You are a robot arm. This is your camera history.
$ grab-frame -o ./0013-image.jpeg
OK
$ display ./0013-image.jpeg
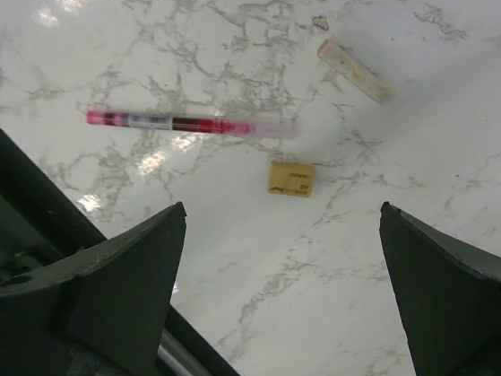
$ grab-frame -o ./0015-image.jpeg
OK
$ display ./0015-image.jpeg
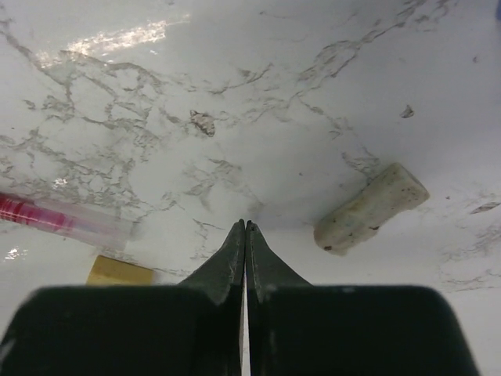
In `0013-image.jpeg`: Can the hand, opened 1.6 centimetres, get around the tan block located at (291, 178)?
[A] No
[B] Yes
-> A
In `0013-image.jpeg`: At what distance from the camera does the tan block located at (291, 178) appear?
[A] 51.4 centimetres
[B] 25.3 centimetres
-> B
